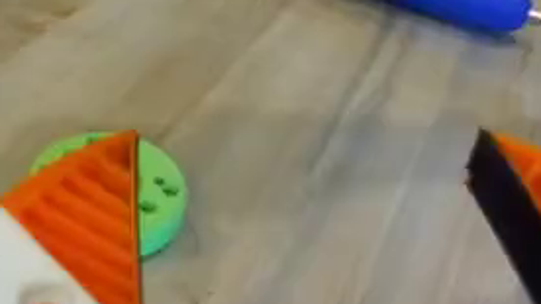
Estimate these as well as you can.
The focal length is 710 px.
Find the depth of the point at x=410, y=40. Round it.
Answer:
~0.63 meters
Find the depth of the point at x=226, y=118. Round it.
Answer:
~0.49 meters
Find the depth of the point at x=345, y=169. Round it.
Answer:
~0.47 meters
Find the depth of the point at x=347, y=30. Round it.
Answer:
~0.62 meters
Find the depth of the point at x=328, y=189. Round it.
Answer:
~0.45 meters
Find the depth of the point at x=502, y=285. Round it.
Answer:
~0.42 meters
